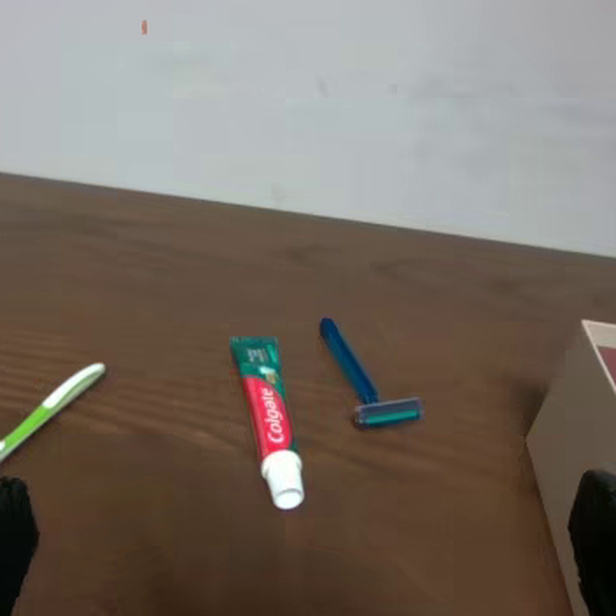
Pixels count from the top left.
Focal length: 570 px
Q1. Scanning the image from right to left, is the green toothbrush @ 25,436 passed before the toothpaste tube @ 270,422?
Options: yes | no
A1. no

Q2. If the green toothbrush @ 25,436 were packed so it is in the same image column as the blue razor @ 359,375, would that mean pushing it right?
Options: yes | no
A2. yes

